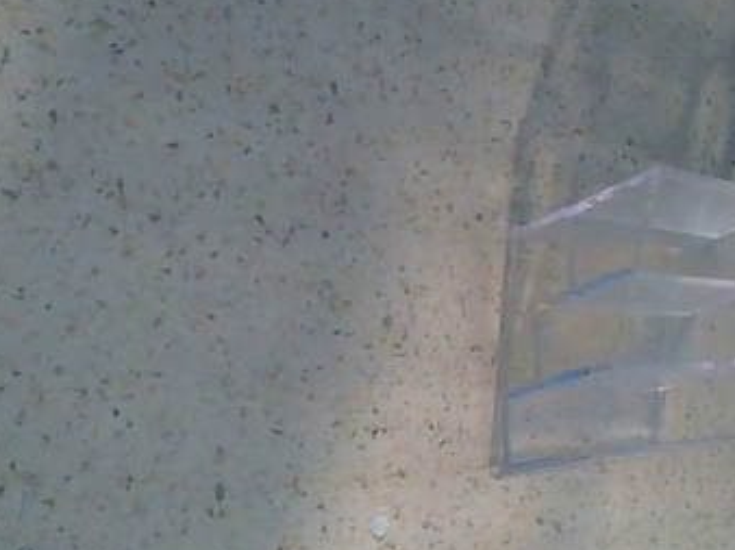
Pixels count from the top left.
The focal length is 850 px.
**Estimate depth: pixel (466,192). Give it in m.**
Roughly 0.332 m from the viewpoint.

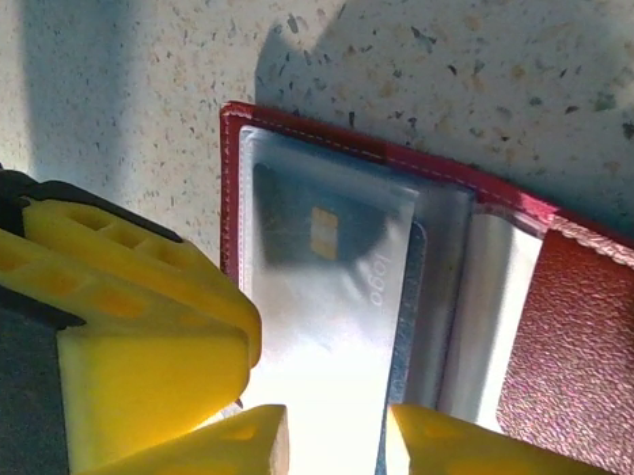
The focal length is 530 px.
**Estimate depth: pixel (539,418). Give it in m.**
Roughly 0.099 m from the viewpoint.

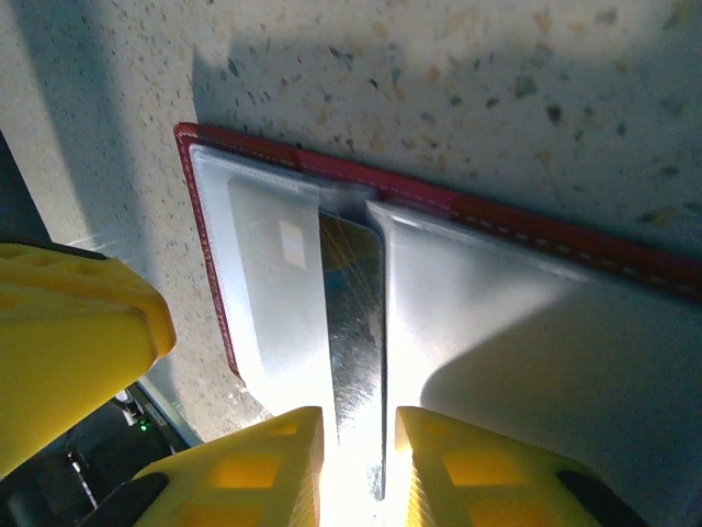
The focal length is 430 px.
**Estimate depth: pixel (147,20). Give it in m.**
Roughly 0.132 m from the viewpoint.

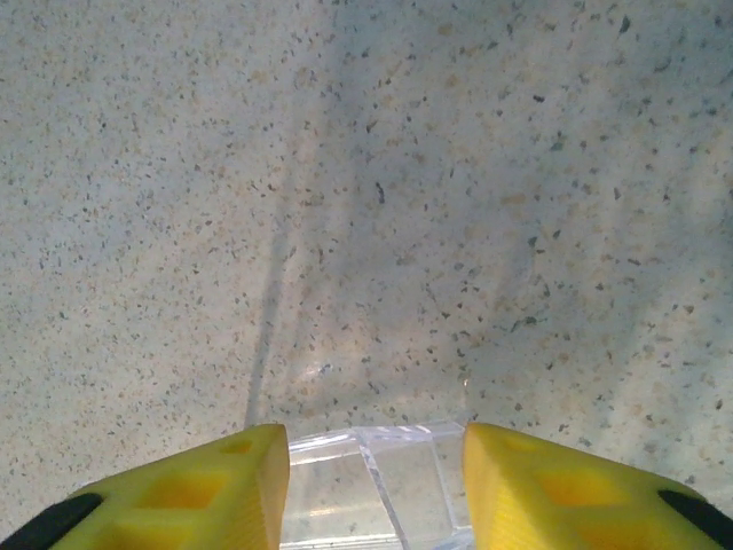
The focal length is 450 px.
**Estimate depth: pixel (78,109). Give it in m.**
Roughly 0.222 m from the viewpoint.

